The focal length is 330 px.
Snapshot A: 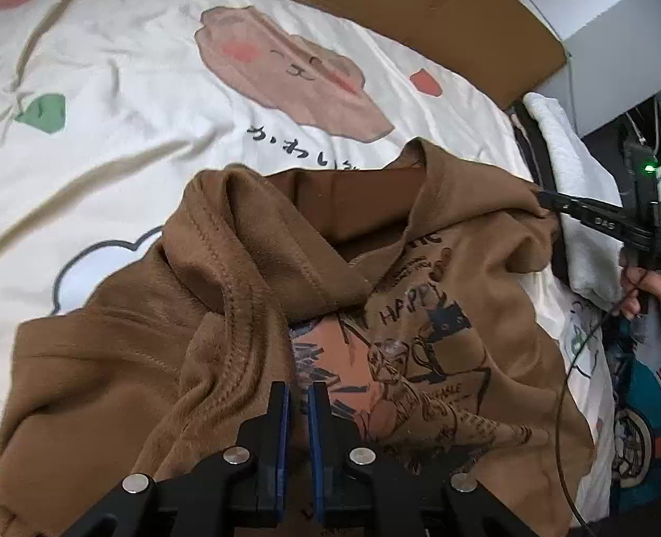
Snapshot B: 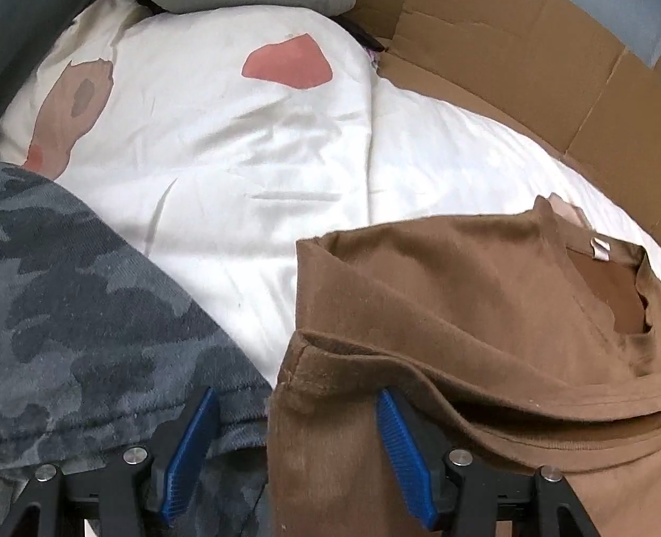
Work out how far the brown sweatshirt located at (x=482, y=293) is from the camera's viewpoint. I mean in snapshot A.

Looks like 22.3 centimeters.

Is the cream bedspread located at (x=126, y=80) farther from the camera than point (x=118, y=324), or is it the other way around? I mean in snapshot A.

The farther one is the cream bedspread located at (x=126, y=80).

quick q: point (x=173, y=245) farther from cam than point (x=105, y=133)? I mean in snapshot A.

No

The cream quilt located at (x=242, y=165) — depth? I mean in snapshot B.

About 17.7 centimeters.

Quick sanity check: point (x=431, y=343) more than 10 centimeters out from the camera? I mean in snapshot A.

Yes

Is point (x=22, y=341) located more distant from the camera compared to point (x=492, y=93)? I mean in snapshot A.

No

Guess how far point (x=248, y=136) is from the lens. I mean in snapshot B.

It's roughly 18.7 centimeters from the lens.

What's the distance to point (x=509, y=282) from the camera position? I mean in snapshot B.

Approximately 17.4 centimeters.

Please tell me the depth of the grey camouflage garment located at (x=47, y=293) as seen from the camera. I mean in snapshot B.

Around 10.0 centimeters.

